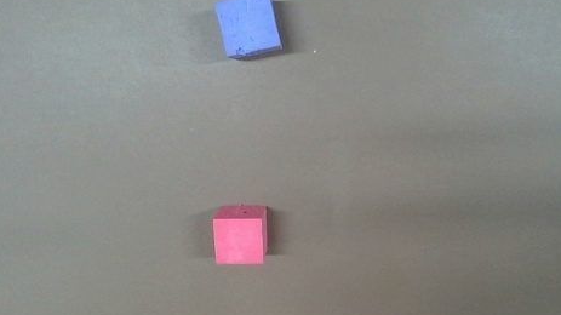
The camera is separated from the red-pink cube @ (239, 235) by 58 centimetres.
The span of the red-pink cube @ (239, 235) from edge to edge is 7 centimetres.
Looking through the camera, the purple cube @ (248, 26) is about 52 centimetres away.
